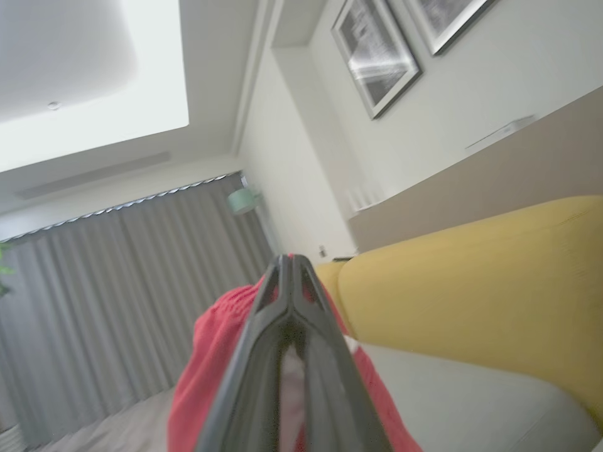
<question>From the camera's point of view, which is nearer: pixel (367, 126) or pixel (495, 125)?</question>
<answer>pixel (495, 125)</answer>
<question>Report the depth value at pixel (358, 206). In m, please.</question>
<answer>1.92</answer>
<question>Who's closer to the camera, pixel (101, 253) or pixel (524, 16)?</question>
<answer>pixel (524, 16)</answer>
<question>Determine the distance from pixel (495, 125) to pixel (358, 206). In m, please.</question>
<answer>0.86</answer>
